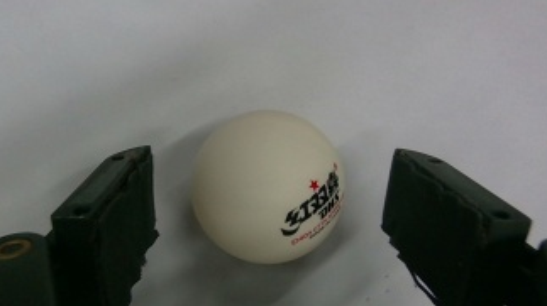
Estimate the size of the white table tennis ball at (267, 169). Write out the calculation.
Actual span ≈ 3.6 cm
Opposite edges: (267, 110), (267, 262)
Span in pixels = 262 - 110 = 152 px
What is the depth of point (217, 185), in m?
0.08
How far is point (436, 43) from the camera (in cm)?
13.2
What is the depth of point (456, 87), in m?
0.13
